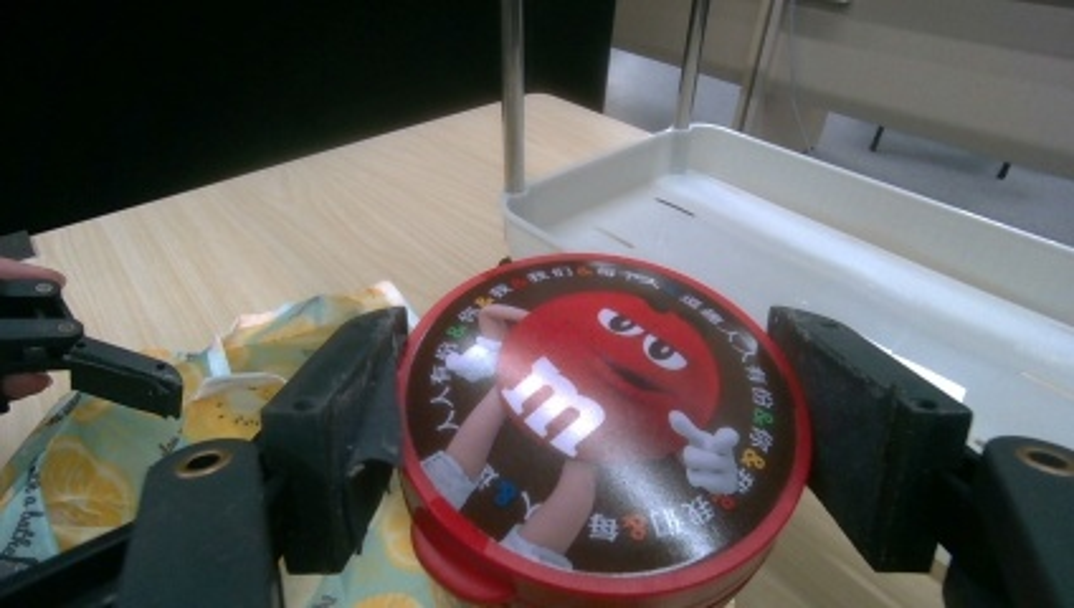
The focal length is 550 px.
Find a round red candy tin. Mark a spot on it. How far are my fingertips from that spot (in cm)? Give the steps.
Where the fingertips would meet: pixel (579, 335), depth ~ 11.2 cm
Round red candy tin: pixel (606, 467), depth ~ 7.6 cm
Forward = object depth - fingertip depth = 7.6 - 11.2 = -3.6 cm
Right of the fingertips ~ 0.1 cm
Down from the fingertips ~ 1.6 cm
Distance = sqrt(forward**2 + right**2 + down**2) = sqrt((-3.6)**2 + 0.1**2 + 1.6**2) = 3.9 cm
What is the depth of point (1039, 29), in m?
1.154
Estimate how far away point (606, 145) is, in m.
0.576
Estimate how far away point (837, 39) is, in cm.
142.1
